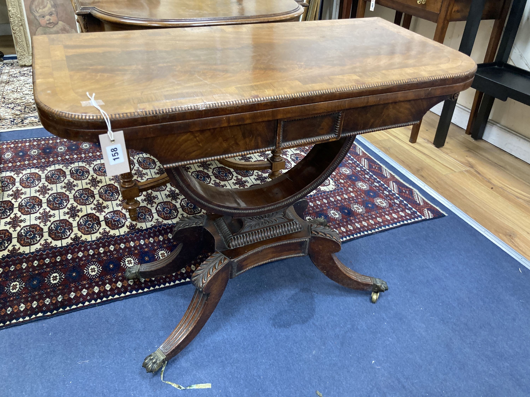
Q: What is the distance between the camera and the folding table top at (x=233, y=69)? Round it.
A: 1.2m.
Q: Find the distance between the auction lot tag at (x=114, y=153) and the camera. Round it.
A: 1.1m.
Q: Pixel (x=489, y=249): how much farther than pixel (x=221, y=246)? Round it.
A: 0.4m.
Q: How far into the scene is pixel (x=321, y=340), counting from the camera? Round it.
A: 1.5m.
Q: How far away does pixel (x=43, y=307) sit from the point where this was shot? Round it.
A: 1.5m.
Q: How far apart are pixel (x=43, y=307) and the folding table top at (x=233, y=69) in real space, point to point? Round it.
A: 0.8m.
